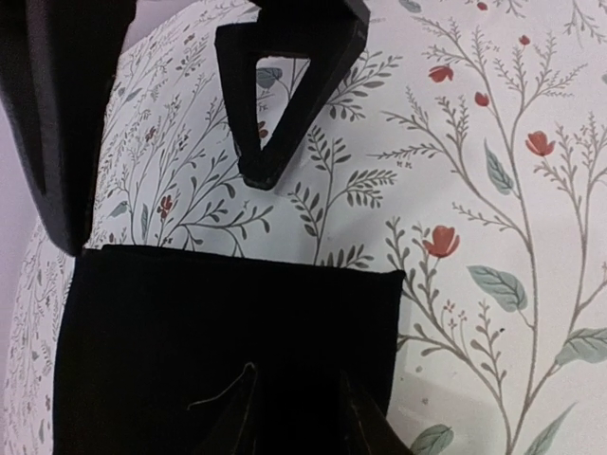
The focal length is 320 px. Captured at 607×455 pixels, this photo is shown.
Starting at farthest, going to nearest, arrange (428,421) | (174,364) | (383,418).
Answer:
1. (174,364)
2. (428,421)
3. (383,418)

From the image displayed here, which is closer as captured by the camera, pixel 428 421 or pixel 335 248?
pixel 428 421

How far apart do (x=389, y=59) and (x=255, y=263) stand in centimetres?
12.2

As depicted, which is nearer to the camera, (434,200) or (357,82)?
(434,200)

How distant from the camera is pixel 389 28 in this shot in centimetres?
15.6

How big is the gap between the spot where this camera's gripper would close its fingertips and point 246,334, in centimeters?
4.0

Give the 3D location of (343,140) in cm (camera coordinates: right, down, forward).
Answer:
(2.0, -3.8, 14.4)

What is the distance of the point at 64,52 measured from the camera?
0.033m

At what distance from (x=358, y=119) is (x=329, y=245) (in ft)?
0.200

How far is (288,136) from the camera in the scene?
12.4 centimetres

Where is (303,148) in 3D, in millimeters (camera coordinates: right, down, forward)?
(2, -36, 155)

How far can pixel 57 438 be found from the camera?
0.162 m

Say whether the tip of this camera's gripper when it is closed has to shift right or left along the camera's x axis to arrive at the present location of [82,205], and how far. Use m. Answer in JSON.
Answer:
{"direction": "left", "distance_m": 0.042}

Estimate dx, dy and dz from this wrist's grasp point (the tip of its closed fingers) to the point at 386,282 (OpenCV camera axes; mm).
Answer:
(30, -31, 17)

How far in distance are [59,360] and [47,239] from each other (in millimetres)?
211

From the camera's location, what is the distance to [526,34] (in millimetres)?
113

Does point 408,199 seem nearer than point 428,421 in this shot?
No

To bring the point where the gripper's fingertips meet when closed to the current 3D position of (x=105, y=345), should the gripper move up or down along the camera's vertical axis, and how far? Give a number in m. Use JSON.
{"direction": "down", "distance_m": 0.022}

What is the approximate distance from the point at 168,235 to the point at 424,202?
14.5 centimetres

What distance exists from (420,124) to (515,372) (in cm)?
10.3

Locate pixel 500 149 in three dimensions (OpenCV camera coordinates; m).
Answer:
(0.077, -0.029, 0.107)

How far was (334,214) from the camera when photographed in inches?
5.26

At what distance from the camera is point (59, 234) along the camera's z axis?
0.057m

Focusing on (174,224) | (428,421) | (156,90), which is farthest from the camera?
(156,90)

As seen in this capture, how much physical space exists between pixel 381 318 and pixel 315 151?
0.083 m

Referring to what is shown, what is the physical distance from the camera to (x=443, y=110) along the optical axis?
0.124 meters

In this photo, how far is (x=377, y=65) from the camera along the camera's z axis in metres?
0.151
